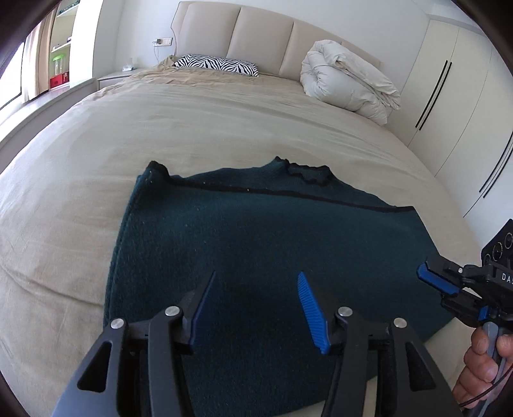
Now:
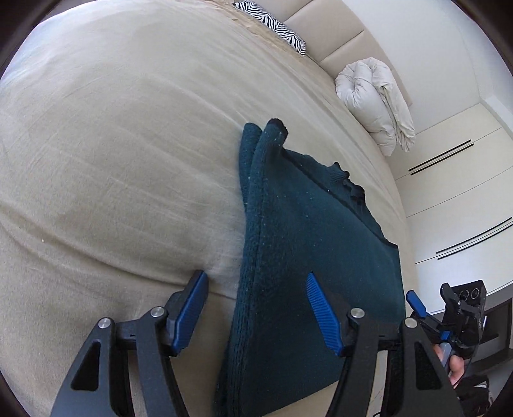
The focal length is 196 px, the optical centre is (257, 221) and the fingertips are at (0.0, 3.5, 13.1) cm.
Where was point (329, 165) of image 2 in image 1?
[264, 164]
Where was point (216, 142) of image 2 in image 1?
[115, 203]
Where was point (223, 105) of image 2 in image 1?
[128, 171]
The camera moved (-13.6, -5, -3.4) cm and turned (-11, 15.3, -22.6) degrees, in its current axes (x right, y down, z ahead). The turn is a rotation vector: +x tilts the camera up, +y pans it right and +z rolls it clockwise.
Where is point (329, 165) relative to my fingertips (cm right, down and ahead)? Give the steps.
Same point in image 1: (264, 164)
Lens distortion: small
With the camera's turn undone = (264, 164) rotated by (11, -15.3, 22.6) degrees = (242, 117)
Shift in x = 242 - 329 = -87 px
Pixels from centre = 242 - 257 = -15 px
Depth = (focal length · move right - pixels from centre · move ahead) / shift = (196 · (-13.6) - (-15) · (-3.4)) / (-87) = (-2665.6 - 51) / (-87) = -2716.6 / (-87) = 31.2 cm
Right of the camera ≈ 12.3 cm
Down from the camera ≈ -9.7 cm
From the fingertips = (right, down, depth) - fingertips = (12.3, -9.7, 31.2) - (0.0, 3.5, 13.1) = (12.3, -13.2, 18.1) cm
If I closed now, would that point be between the fingertips? no
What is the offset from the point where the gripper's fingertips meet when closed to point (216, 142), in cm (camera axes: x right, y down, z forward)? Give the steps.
Same point in image 1: (115, 203)
Lens distortion: too large to triangulate
Depth ≈ 15.0 cm
Right of the camera ≈ -3.4 cm
Down from the camera ≈ -6.5 cm
From the fingertips = (right, down, depth) - fingertips = (-3.4, -6.5, 15.0) - (0.0, 3.5, 13.1) = (-3.4, -10.0, 1.9) cm
If I closed now, would that point be between the fingertips? no
